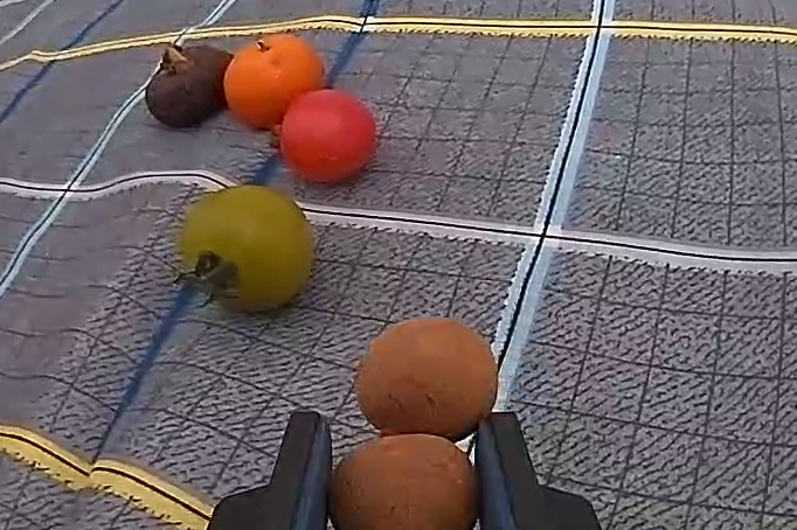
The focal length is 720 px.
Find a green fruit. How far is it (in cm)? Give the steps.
Location: (245, 241)
Edges: (178, 248), (313, 248)
Span in pixels = 313 − 178 = 135 px
Physical span ≈ 3.8 cm
Distance = focal length × physical span ÷ span in pixels = 720 × 3.8 ÷ 135 = 20.3 cm
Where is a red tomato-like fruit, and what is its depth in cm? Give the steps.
Location: (331, 136)
Edges: (279, 136), (378, 136)
Span in pixels = 378 − 279 = 99 px
Physical span ≈ 3.2 cm
Distance = focal length × physical span ÷ span in pixels = 720 × 3.2 ÷ 99 = 23.3 cm
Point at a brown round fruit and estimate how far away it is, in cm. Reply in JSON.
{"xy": [402, 499], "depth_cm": 10.6}
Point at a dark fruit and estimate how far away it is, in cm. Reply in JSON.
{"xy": [187, 82], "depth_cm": 27.7}
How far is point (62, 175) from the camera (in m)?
0.29
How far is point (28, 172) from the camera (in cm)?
30.5
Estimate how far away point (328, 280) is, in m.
0.21
